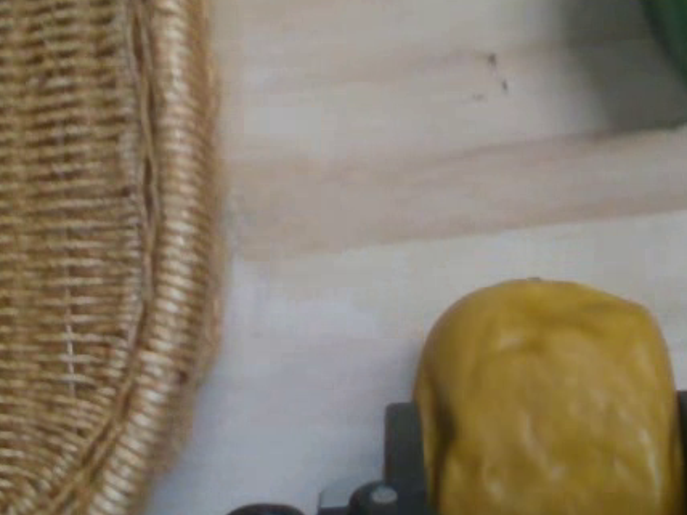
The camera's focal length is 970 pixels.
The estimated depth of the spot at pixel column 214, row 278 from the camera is 10.5 inches.
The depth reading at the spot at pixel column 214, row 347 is 10.7 inches.
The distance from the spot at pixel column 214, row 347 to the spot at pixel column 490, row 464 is 4.9 inches.
